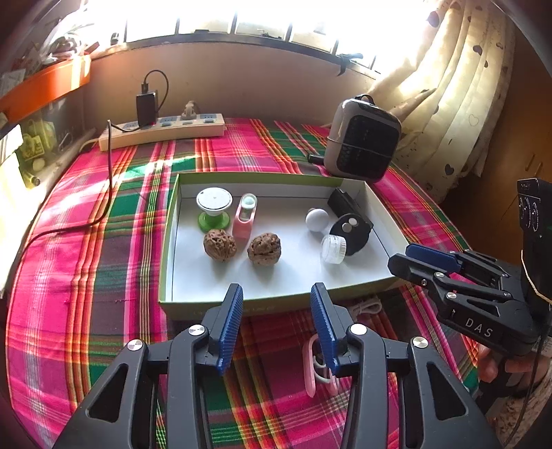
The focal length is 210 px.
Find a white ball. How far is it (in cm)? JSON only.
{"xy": [316, 219], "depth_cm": 22.2}
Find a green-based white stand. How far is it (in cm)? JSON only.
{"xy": [214, 209], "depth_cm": 18.3}
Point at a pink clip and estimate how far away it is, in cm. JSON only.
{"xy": [310, 374], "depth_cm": 12.3}
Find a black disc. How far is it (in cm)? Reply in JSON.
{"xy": [350, 231], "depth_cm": 21.5}
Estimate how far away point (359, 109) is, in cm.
25.2
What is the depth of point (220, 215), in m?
0.203
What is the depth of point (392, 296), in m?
0.198
